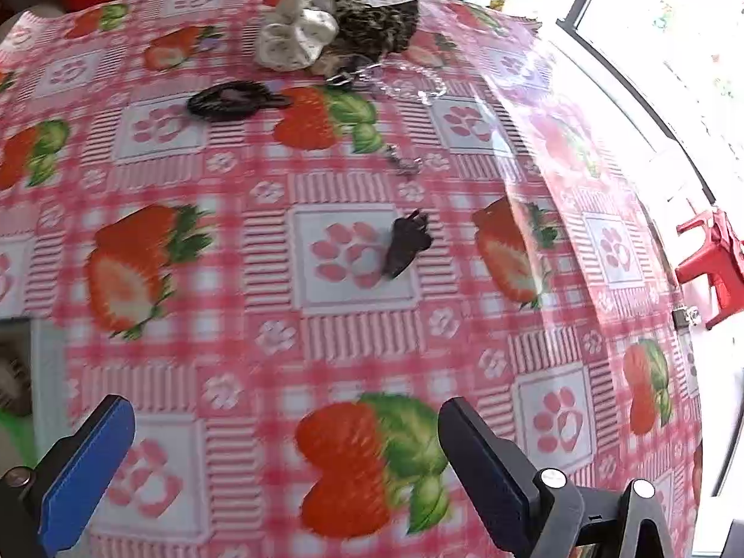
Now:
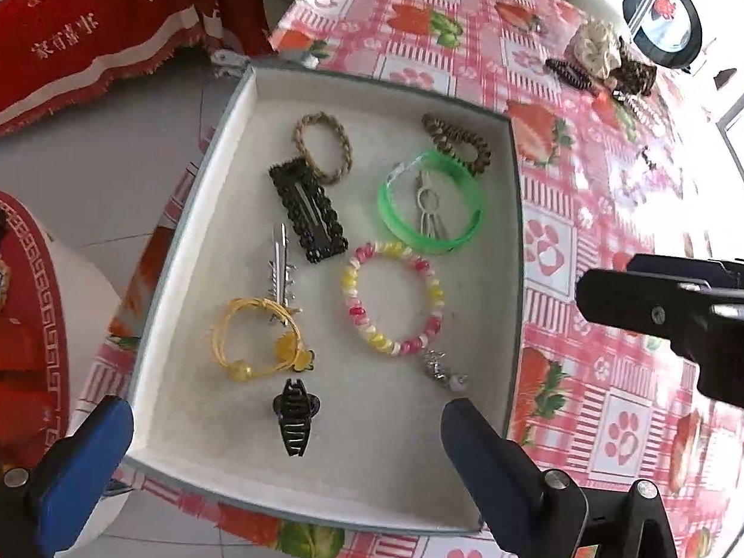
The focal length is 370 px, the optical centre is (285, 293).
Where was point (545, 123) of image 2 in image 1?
[154, 237]
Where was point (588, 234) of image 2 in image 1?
[231, 416]
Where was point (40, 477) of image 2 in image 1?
on the gripper
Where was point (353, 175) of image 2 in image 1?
out of view
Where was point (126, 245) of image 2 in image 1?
out of view
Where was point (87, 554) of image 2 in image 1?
out of view
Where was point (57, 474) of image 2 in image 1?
on the gripper
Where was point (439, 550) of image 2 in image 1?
out of view
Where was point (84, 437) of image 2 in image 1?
on the gripper
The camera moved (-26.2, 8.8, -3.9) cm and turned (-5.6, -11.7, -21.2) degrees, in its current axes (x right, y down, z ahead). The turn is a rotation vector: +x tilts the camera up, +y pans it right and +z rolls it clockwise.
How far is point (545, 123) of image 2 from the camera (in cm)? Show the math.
Match in image 1: (154, 237)
Lens distortion: too large to triangulate
Estimated depth ≈ 26.1 cm
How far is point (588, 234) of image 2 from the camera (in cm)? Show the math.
Match in image 1: (231, 416)
Lens distortion: too large to triangulate
Estimated depth ≈ 23.0 cm
